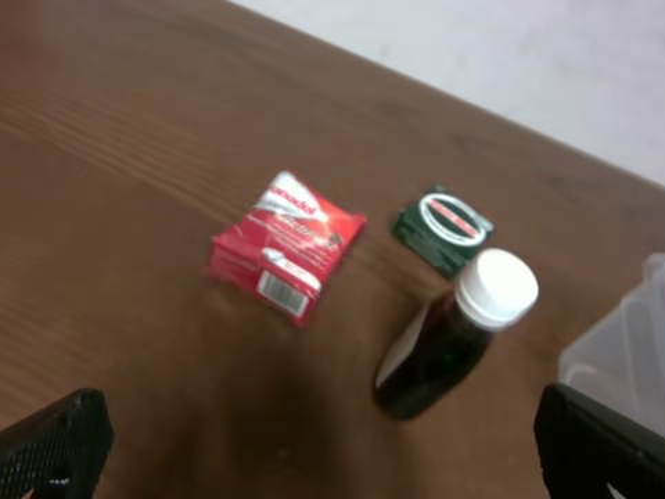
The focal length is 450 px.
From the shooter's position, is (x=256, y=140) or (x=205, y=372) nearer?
(x=205, y=372)

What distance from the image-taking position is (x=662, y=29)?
0.472 m

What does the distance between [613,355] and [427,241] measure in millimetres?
137

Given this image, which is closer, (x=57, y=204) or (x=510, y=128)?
(x=57, y=204)

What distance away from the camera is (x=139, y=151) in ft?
1.109

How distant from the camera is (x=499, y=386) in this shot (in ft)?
0.978

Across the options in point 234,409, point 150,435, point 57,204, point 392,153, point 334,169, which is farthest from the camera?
point 392,153

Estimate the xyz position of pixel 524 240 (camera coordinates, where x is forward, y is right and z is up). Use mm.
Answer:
(415, 173, 8)

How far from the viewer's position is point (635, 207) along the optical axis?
1.718 feet

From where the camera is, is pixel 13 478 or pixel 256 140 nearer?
pixel 13 478

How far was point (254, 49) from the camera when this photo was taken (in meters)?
0.499

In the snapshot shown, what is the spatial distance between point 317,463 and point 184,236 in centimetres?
16.5

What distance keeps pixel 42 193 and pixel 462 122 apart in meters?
0.435

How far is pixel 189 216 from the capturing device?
1.020 feet

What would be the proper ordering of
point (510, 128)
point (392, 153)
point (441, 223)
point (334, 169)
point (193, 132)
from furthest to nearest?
1. point (510, 128)
2. point (392, 153)
3. point (334, 169)
4. point (193, 132)
5. point (441, 223)

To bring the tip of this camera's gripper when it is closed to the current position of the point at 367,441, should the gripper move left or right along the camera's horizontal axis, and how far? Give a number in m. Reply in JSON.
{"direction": "right", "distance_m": 0.024}

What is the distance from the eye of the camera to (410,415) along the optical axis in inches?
9.93

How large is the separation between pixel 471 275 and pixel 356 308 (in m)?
0.119

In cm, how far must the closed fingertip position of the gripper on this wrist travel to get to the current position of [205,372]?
16.5

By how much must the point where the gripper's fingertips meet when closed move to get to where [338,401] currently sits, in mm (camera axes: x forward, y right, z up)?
(161, 9, -52)

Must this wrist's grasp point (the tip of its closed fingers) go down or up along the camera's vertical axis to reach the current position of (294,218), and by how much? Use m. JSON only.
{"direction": "up", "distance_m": 0.054}

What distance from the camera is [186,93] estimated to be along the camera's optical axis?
0.406 meters

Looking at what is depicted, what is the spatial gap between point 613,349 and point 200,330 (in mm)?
249

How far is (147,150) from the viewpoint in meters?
0.342

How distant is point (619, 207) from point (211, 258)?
459 millimetres

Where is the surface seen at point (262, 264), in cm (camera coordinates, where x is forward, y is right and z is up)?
(26.2, -4.1, -0.8)

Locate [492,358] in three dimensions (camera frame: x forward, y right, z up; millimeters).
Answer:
(312, 109, -74)
